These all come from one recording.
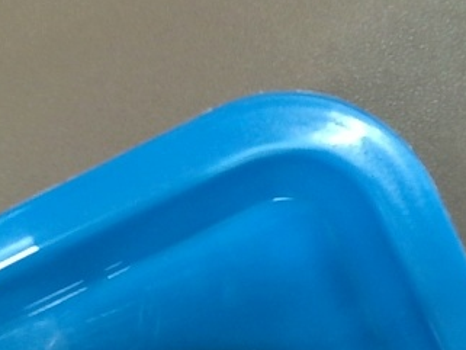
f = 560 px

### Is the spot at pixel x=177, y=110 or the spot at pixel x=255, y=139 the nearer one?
spot at pixel x=255, y=139

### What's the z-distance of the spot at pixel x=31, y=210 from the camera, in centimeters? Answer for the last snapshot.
13.1

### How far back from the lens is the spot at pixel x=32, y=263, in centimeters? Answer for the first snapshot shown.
13.5

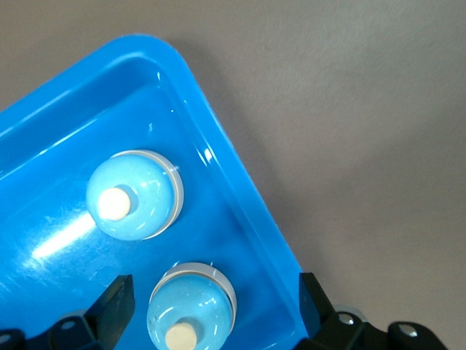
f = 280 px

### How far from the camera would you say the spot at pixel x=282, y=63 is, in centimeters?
19.7

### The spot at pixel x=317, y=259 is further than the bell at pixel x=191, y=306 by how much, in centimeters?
2.8

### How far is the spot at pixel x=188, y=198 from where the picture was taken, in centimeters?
20.8

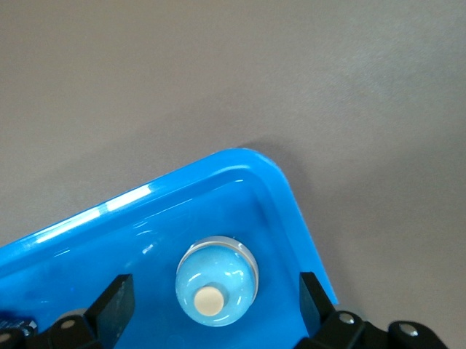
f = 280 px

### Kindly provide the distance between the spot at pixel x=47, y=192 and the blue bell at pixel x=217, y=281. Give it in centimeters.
17.0

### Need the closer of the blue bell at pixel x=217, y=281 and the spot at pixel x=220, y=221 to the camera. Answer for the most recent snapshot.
blue bell at pixel x=217, y=281

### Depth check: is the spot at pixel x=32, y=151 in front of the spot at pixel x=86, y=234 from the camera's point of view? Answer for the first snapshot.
No

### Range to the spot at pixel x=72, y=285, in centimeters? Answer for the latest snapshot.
24.2

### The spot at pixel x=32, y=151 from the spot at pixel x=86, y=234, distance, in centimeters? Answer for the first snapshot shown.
4.7

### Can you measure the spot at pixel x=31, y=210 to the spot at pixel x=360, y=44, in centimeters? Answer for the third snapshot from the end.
9.8

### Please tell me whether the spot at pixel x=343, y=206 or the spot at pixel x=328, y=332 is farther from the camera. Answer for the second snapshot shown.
spot at pixel x=343, y=206

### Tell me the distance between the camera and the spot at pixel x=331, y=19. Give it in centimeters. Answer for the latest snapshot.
20.7

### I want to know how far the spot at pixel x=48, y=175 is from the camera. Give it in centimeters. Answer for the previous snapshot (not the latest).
21.4

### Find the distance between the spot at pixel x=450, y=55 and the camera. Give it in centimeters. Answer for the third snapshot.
20.0

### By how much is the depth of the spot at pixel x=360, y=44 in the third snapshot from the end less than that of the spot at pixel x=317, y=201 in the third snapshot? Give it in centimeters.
5.8

